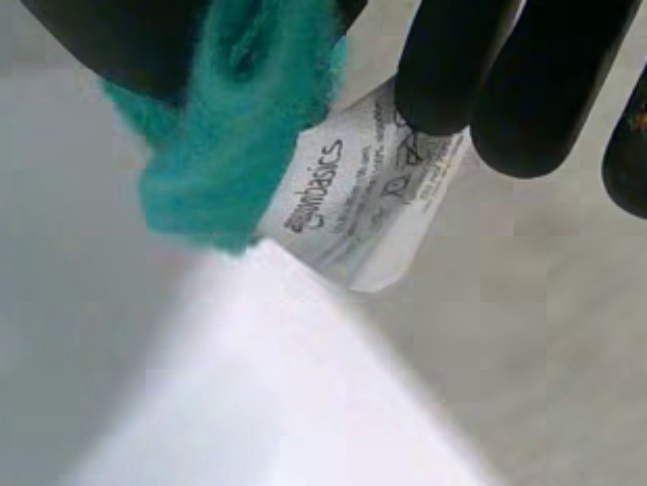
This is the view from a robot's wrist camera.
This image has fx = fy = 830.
I'd like to know which is nearer the camera: point column 238, row 303 or point column 55, row 284. Answer: point column 55, row 284
is point column 408, row 432 further away than 200 cm from cam Answer: no
I'm checking: point column 447, row 405 further than 100 cm from the camera? Answer: no
How far from the camera would you say point column 82, row 213 is? (in cm) Digits only. Answer: 51.2
Find the distance between point column 72, row 341 and the camera. (in cm) Digits only. Answer: 45.3
Estimate how far from the lens point column 428, row 482 is. (in cm) Digits only. Answer: 59.7
